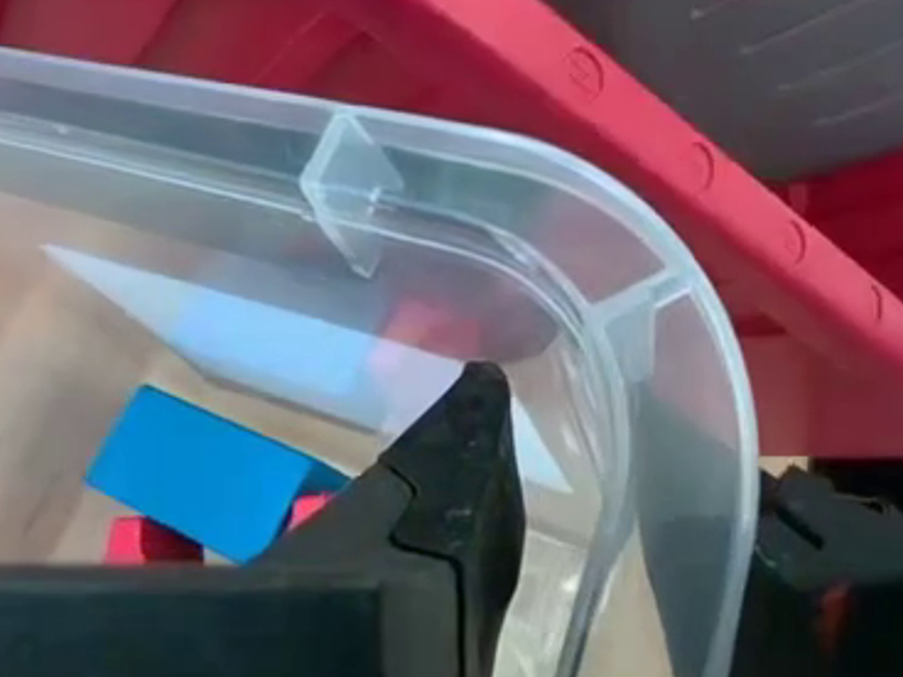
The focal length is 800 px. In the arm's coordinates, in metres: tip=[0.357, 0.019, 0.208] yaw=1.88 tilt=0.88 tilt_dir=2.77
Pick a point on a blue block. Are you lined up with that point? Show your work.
Blue block: pixel (187, 467)
Where the gripper would land if it went straight down: (171, 453)
Offset right in the picture ≈ 0.004 m
Offset up in the picture ≈ -0.004 m
Picture right, in the arm's axes = (cos(yaw), sin(yaw)) = (cos(1.88), sin(1.88)) = (-0.304, 0.953)
Picture up, in the arm's axes = (-sin(yaw), cos(yaw)) = (-0.953, -0.304)
Move = offset right × picture right + offset up × picture up = 0.004 × (-0.304, 0.953) + (-0.004) × (-0.953, -0.304) = (0.003, 0.005) m
Goal = tip + move = (0.357, 0.019) + (0.003, 0.005) = (0.360, 0.024) m
Distance to move = √(0.003² + 0.005²) = 0.006 m
Lined up (within 0.02 m)? 0.006 < 0.02, so yes
